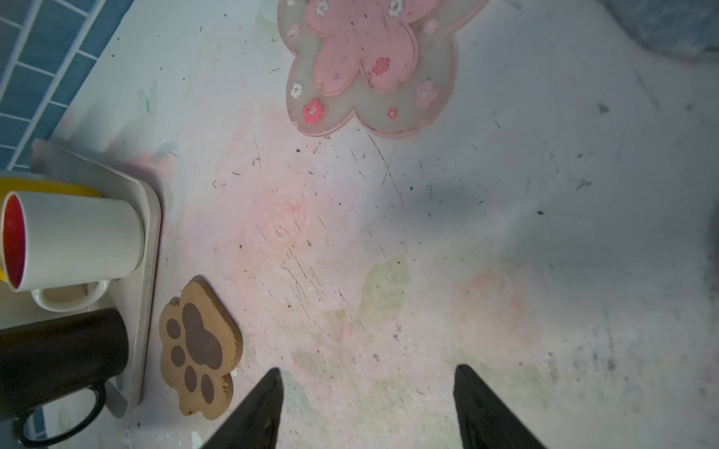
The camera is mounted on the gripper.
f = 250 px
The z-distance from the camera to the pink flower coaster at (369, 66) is 169 millimetres.
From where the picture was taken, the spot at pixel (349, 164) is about 177 millimetres away.
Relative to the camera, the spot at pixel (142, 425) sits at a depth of 311 millimetres.
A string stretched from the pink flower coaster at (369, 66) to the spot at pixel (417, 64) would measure 34 millimetres.
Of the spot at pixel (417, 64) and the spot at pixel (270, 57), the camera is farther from the spot at pixel (270, 57).
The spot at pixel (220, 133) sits 238 millimetres from the camera.
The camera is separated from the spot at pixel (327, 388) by 187 millimetres.
